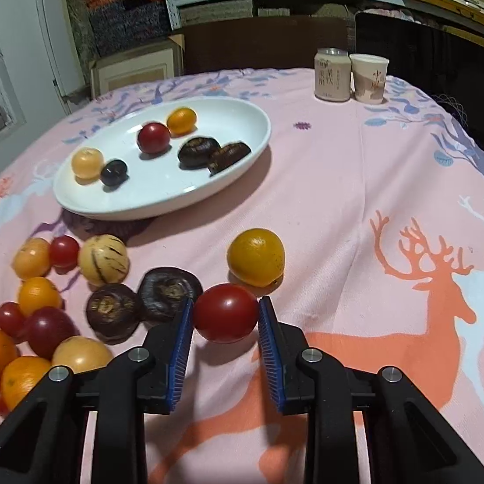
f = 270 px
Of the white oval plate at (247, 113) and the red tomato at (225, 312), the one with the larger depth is the white oval plate.
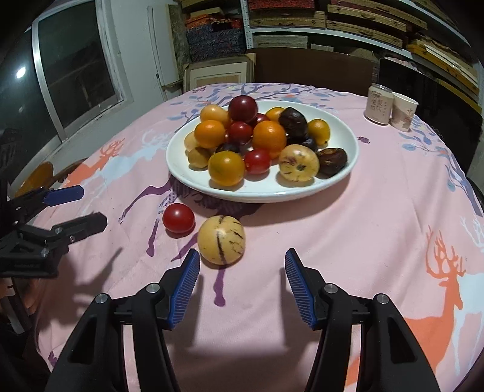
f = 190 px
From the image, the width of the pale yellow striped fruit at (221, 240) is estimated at 0.04 m.
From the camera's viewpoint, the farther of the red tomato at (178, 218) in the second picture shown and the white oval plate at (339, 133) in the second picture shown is the white oval plate.
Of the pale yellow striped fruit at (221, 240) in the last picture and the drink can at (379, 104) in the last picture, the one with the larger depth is the drink can.
